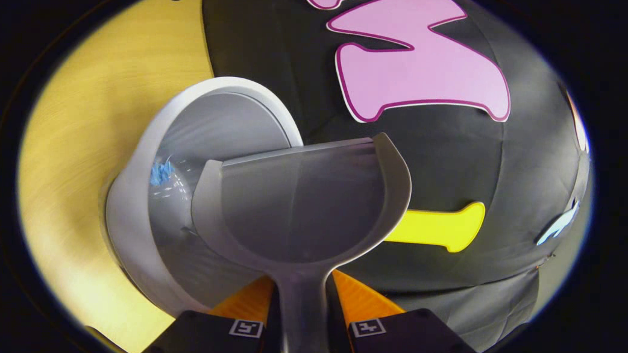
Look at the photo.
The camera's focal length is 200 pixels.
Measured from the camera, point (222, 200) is 187 millimetres away.
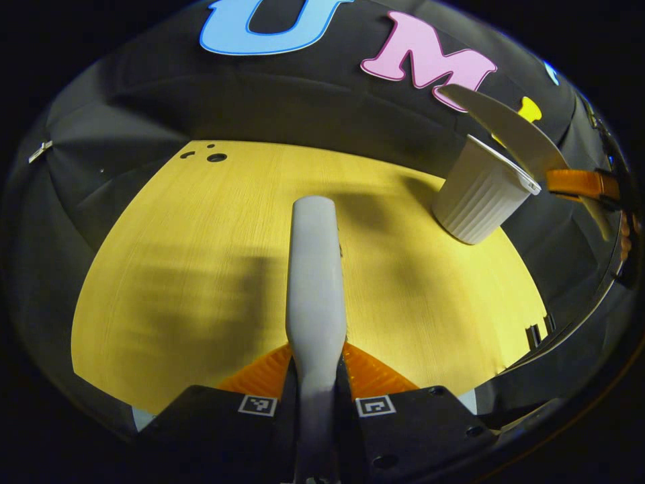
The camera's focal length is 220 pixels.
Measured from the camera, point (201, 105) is 427 millimetres away.
